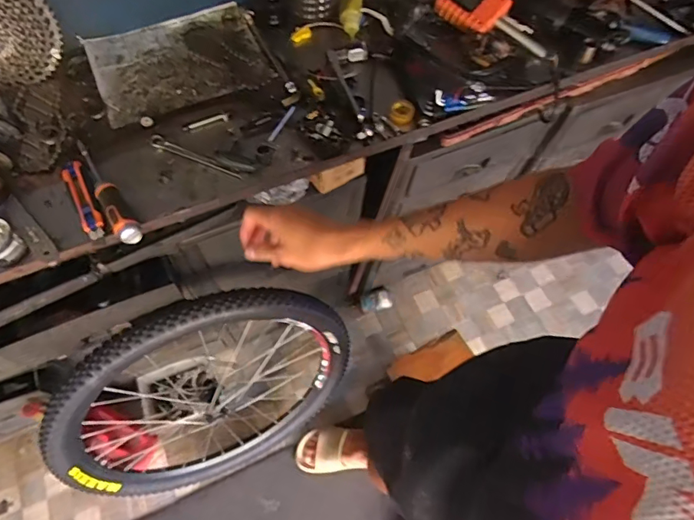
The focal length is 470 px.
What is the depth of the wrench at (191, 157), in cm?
74.2
